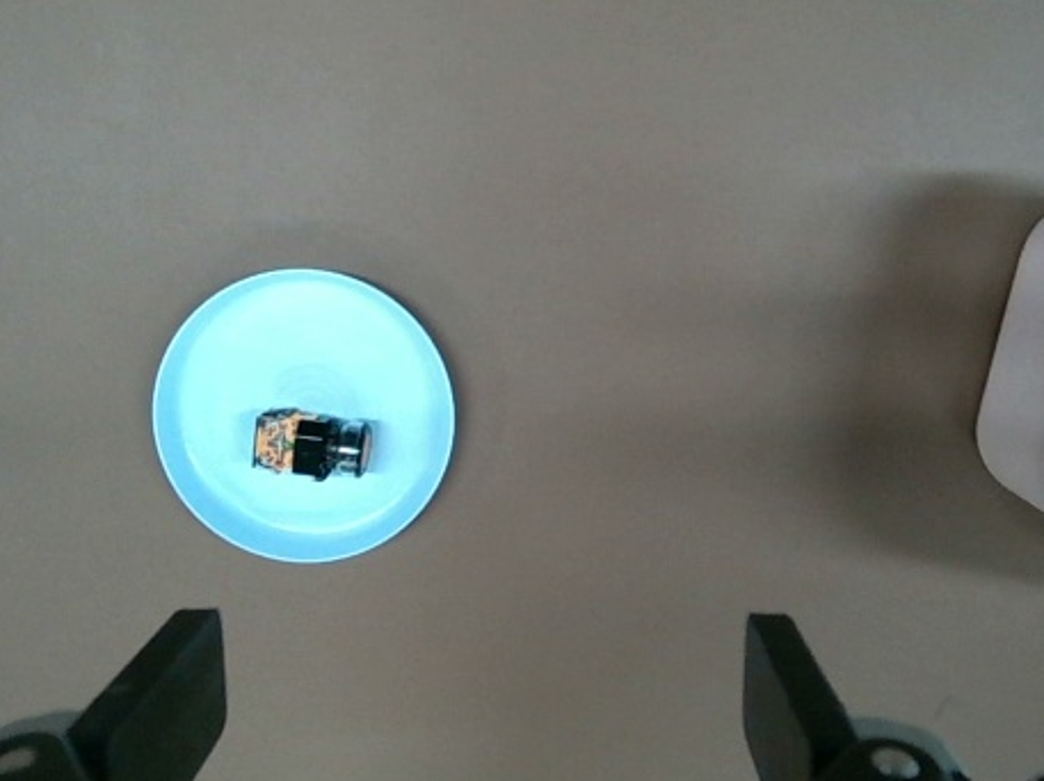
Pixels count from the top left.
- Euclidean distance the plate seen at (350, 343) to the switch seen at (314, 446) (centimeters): 7
